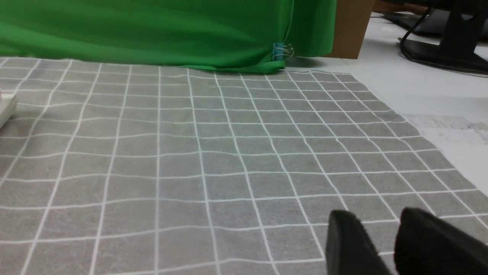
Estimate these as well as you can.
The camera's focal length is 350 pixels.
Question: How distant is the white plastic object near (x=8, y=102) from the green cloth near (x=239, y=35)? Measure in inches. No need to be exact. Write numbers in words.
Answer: fourteen inches

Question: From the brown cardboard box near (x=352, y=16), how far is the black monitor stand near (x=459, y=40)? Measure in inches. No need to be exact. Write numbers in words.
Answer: ten inches

